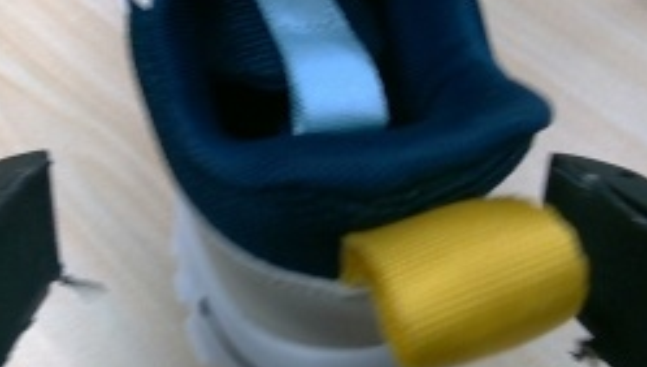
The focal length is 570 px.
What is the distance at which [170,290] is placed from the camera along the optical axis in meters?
0.167

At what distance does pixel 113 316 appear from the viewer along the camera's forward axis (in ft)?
0.536

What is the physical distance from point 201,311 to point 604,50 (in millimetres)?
162

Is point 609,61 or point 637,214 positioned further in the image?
point 609,61

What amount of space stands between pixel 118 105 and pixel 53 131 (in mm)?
23

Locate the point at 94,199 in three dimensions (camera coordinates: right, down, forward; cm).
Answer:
(-7.3, 0.5, 17.4)

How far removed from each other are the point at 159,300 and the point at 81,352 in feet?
0.087

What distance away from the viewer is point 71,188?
17.4 centimetres

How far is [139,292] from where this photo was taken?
16.6cm

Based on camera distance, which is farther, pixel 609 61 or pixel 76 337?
pixel 609 61

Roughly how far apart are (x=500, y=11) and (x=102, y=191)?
15.3 centimetres

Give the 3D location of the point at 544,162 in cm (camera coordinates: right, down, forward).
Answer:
(7.0, -0.7, 19.1)

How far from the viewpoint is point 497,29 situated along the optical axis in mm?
207

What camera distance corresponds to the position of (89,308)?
16.3cm

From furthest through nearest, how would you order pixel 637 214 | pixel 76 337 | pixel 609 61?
pixel 609 61 → pixel 76 337 → pixel 637 214

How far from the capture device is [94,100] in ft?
0.607

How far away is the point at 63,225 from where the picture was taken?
0.171 m

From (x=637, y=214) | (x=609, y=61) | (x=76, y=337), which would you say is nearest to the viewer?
(x=637, y=214)

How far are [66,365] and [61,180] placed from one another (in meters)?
0.057

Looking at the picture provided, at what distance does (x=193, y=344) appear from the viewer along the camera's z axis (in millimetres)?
163

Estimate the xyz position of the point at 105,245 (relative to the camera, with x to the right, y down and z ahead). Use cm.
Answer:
(-6.8, 2.0, 16.9)
